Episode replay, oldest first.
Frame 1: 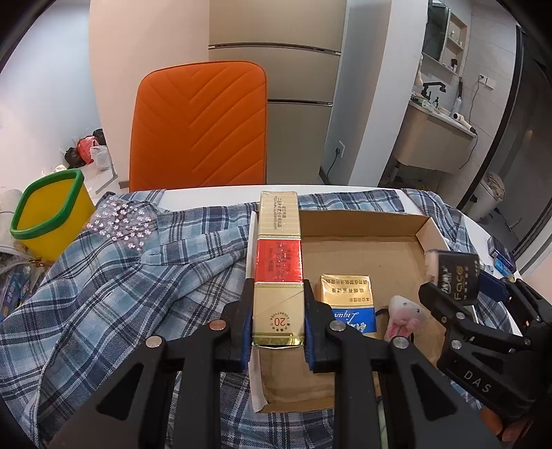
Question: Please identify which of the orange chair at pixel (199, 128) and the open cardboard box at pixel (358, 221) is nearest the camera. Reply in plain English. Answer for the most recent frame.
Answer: The open cardboard box.

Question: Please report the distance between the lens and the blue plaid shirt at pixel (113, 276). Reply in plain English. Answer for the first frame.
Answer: Close to 16.3 cm.

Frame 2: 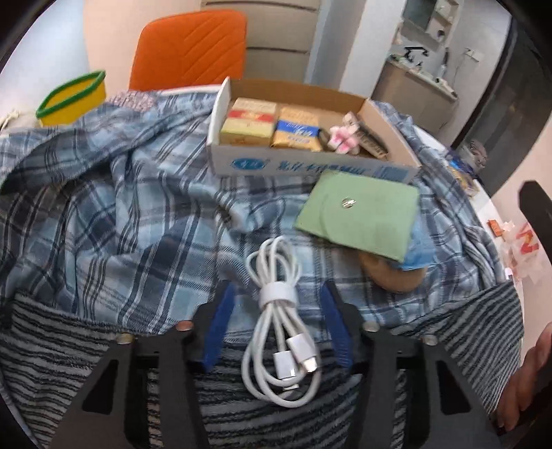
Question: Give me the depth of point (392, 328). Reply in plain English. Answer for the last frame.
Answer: Somewhere near 13.3 cm.

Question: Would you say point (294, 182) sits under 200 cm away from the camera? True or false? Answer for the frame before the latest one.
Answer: true

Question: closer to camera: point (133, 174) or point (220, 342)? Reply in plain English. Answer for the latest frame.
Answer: Point (220, 342) is nearer.

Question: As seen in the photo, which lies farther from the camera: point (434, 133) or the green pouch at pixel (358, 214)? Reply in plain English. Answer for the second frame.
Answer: Point (434, 133), it's more distant.

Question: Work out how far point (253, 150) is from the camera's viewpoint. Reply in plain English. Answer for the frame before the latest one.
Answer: About 41.9 cm from the camera.

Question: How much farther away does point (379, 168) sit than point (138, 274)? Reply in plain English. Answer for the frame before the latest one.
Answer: That's about 96.9 cm.

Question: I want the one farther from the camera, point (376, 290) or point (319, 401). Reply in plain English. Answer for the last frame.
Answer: Point (376, 290) sits farther back.

